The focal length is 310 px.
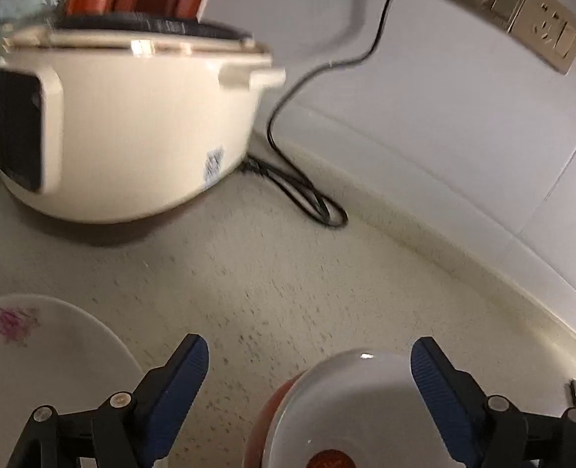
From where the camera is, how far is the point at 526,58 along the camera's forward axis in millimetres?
230

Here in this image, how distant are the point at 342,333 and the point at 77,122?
25.1cm

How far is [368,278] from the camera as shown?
1.027 ft

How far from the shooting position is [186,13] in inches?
13.62

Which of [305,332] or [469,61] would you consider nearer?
[305,332]

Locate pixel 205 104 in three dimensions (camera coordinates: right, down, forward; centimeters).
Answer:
(-5.9, -9.1, 19.7)

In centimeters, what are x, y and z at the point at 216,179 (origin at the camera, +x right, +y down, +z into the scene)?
(-6.6, -5.0, 27.2)

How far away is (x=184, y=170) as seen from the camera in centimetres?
21.8

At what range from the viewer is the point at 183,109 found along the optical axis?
0.183 meters

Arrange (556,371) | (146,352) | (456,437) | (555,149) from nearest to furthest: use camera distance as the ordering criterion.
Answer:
(456,437), (146,352), (555,149), (556,371)

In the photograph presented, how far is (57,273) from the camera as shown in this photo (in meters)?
0.189

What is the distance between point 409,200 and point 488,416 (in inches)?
13.74

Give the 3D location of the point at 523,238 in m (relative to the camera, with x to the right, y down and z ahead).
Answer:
(0.318, 0.000, 0.326)

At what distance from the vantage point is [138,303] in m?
0.202

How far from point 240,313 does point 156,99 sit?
0.539 feet

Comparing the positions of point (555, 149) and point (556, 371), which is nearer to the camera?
point (555, 149)

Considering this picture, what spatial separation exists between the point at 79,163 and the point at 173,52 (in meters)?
0.087

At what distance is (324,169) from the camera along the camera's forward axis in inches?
15.63

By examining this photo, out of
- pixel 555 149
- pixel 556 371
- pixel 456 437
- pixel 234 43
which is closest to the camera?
pixel 456 437

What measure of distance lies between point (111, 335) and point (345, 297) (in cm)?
20.7

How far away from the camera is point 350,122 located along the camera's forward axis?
0.365m

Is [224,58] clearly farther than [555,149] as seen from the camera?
No

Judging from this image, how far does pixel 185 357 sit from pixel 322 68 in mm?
333
